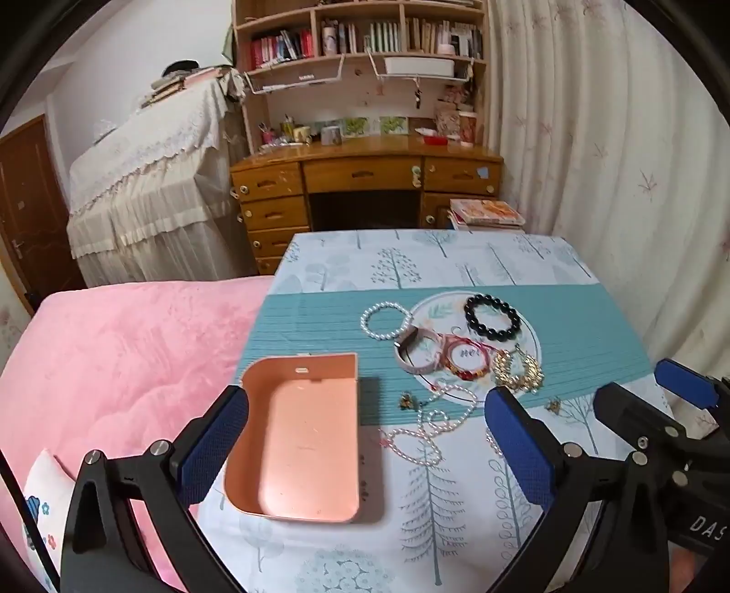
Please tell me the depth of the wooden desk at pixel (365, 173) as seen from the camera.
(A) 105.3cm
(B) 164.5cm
A
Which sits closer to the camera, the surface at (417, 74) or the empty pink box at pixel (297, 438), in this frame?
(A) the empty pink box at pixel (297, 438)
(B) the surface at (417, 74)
A
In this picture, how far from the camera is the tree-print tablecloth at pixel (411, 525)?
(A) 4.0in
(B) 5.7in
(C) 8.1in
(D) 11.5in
C
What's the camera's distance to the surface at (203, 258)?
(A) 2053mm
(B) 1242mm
B
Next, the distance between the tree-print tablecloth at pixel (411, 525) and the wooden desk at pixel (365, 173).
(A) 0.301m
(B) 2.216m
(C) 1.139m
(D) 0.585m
C
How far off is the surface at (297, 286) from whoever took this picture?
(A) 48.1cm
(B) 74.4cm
A
